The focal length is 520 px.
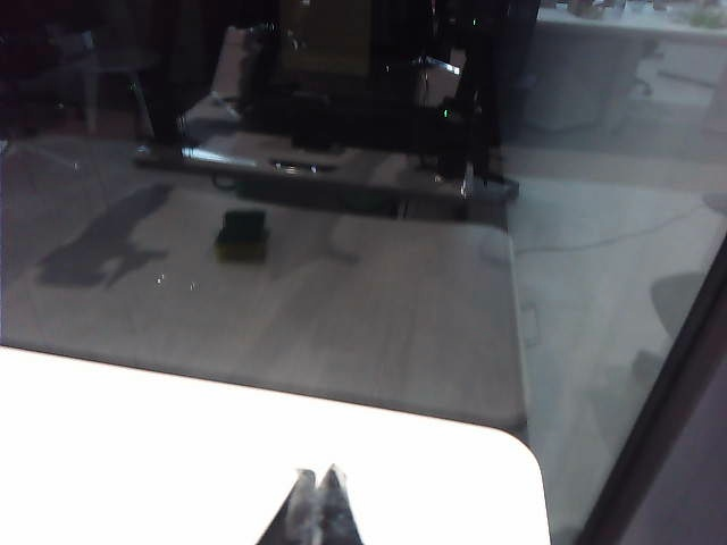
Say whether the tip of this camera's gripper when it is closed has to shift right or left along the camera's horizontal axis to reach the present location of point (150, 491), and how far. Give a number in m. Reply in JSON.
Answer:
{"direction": "left", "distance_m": 0.194}

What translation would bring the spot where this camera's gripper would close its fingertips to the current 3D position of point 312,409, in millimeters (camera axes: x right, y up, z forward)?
(-54, -116, 475)

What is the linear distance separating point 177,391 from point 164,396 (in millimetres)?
15

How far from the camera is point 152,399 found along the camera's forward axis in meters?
0.57

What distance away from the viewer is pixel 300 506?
0.281ft

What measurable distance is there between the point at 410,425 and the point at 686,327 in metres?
0.29

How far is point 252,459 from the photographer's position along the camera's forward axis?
1.689 feet

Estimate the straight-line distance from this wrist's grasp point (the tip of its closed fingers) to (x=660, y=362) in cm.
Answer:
53.4

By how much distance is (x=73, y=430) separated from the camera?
529mm

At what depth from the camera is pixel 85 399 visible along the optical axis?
564mm

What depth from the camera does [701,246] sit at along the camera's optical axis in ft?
1.53

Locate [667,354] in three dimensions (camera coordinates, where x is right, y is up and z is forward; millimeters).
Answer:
(299, -85, 523)

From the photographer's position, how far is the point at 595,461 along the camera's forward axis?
613 millimetres

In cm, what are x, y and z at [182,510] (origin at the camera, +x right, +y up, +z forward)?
(-16.9, -21.5, 46.6)

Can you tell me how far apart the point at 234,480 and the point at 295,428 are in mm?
81

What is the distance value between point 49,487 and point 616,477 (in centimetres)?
58.9

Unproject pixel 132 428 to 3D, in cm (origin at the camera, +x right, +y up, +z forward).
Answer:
(-24.6, -16.3, 53.7)

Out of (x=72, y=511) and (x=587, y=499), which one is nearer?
(x=72, y=511)

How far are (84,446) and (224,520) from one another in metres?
0.17

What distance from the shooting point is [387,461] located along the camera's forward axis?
0.52 metres

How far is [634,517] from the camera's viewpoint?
0.57 m

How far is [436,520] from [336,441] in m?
0.13
